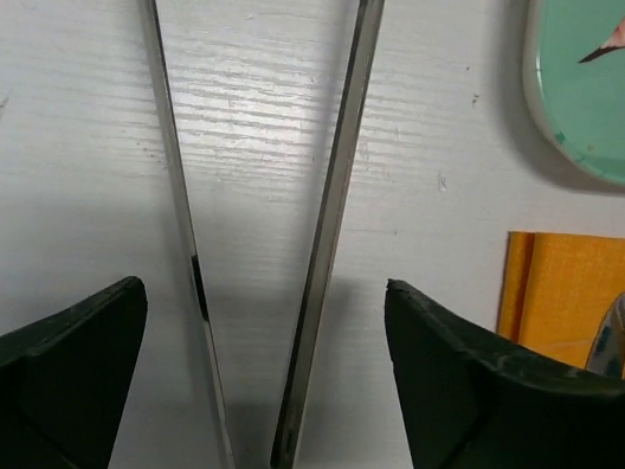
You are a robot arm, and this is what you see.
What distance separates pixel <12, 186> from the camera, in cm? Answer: Roughly 14.4 cm from the viewpoint.
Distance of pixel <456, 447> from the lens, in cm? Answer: 9.1 cm or so.
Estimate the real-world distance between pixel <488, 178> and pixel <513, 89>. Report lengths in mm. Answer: Roughly 35 mm.
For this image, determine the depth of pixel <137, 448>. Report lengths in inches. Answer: It's 6.3 in away.
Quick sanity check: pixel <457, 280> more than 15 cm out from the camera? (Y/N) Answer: Y
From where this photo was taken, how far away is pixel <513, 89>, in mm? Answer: Its depth is about 183 mm.
